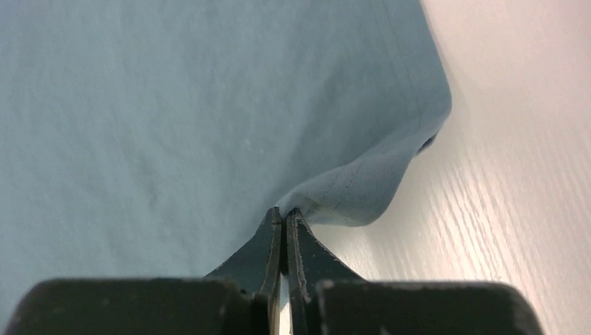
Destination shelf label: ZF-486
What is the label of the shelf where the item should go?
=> Shelf ZF-486
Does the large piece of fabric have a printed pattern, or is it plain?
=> The fabric is plain, with no printed pattern on it.
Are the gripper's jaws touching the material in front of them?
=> Yes, the tips of the jaws appear to be pinching the material.
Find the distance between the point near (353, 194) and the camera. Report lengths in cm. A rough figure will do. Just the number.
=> 17
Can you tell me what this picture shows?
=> A dark two-fingered gripper pinches the edge of a grey-blue cloth that is spread over a pale surface.
